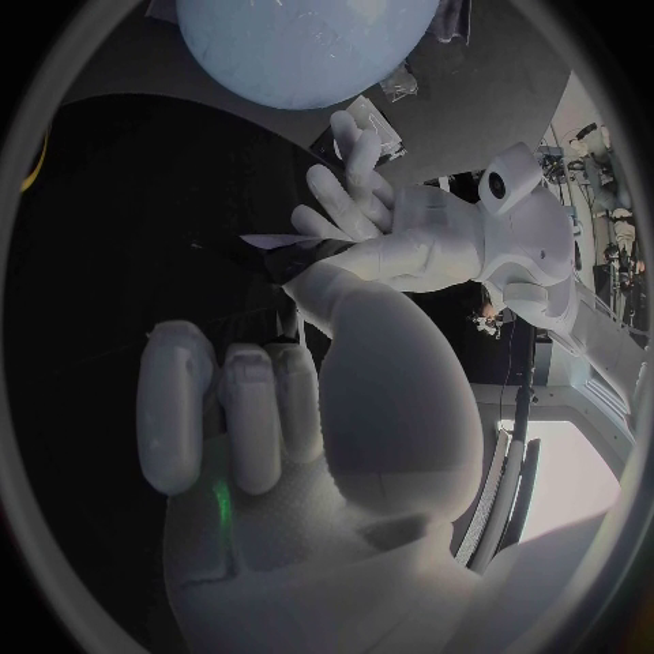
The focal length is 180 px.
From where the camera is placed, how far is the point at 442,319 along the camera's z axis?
2.293m

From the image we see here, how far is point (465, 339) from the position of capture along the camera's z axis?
2142 millimetres

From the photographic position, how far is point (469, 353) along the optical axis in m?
2.137

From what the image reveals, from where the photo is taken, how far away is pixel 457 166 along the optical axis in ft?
1.238

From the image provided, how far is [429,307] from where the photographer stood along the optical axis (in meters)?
2.363
